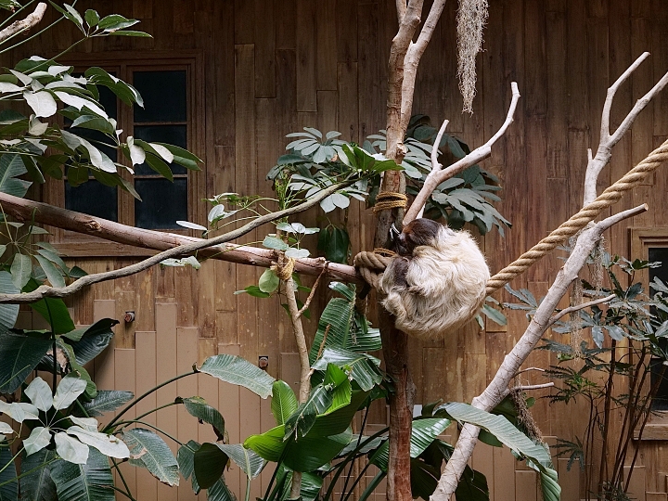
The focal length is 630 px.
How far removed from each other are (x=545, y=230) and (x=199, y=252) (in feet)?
6.71

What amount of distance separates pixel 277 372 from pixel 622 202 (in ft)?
6.41

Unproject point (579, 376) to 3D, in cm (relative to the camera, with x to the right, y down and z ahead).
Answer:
(110, 57, 291)

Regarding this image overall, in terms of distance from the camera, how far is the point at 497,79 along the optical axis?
3.30 m

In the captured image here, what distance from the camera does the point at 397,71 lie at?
178 cm

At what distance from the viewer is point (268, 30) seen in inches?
129

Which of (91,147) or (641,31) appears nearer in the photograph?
(91,147)

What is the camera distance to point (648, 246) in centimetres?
332

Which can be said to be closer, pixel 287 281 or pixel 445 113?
pixel 287 281

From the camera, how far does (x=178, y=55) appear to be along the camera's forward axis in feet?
10.6

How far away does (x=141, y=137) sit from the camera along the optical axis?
3261mm

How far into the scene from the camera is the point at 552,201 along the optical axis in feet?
10.8

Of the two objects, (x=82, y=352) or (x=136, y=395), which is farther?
(x=136, y=395)

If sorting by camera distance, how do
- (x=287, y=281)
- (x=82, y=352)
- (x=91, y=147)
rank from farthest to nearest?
1. (x=82, y=352)
2. (x=287, y=281)
3. (x=91, y=147)

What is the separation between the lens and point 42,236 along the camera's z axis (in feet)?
10.6

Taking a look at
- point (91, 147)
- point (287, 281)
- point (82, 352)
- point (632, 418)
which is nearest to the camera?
point (91, 147)

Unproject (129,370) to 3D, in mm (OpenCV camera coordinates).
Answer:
(-1050, 616, 3163)

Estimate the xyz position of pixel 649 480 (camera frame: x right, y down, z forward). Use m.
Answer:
(1.56, 1.14, 3.24)

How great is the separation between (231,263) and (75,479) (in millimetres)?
1470

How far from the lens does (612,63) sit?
3328mm

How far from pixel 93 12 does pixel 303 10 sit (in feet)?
6.14

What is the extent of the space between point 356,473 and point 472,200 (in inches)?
57.2

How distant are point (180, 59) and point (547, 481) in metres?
2.58
